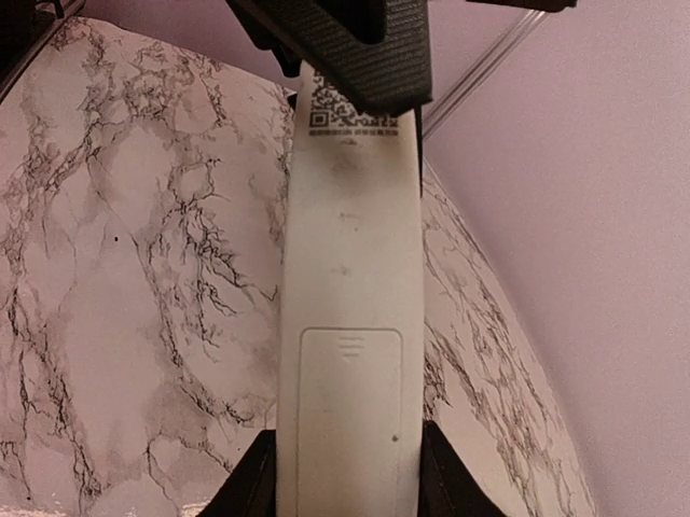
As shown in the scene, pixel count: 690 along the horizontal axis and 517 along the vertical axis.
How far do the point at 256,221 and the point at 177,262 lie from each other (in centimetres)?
9.5

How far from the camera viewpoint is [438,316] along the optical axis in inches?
16.26

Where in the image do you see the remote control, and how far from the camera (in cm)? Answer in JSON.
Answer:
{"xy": [350, 269], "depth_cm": 8.9}

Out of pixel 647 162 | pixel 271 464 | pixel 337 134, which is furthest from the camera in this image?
pixel 647 162

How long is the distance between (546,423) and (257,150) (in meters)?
0.514

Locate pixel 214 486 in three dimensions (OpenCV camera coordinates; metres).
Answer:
(-0.068, 0.128, 0.172)

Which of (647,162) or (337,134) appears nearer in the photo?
(337,134)

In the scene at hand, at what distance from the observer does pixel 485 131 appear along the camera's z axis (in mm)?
701

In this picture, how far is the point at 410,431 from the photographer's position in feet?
0.258

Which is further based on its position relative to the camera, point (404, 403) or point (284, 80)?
point (284, 80)

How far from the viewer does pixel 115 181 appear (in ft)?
0.834

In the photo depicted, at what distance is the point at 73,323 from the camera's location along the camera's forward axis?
17.7cm

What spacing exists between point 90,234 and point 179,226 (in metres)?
0.072

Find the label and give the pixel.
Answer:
[353, 116]

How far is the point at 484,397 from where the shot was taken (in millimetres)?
371

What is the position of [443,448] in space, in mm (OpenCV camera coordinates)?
(25, 45, 77)

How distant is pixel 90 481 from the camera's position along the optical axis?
0.133 meters

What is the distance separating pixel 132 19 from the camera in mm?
427

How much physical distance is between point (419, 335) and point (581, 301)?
568 millimetres
